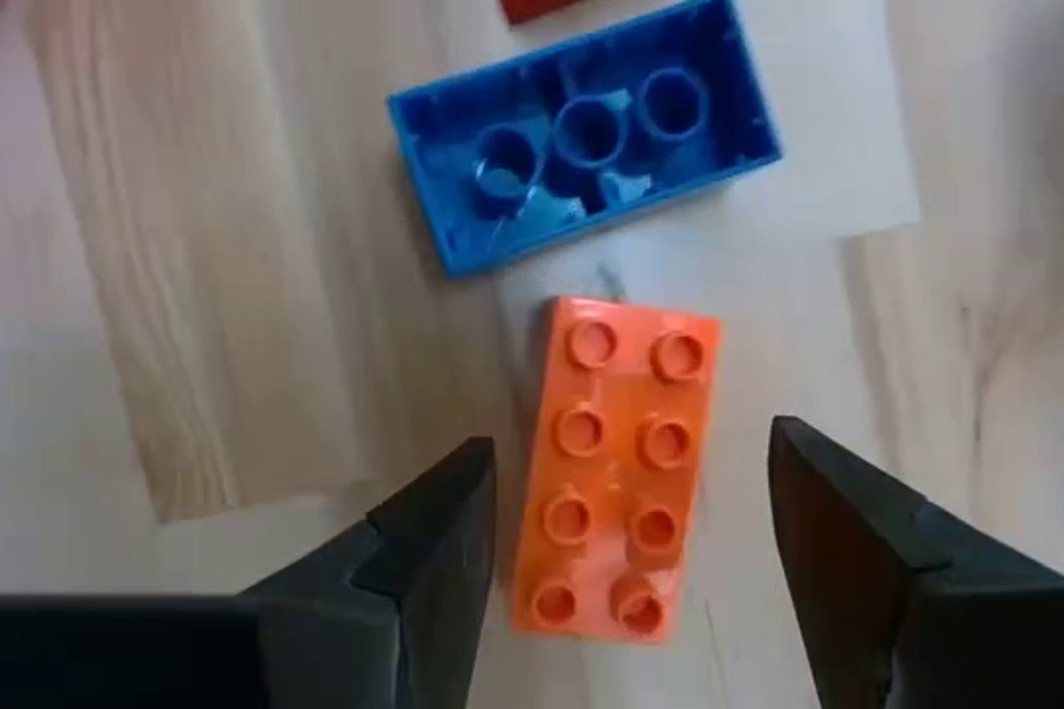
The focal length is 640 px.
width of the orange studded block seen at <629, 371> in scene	3 centimetres
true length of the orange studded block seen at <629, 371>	6 centimetres
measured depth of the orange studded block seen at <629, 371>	11 centimetres
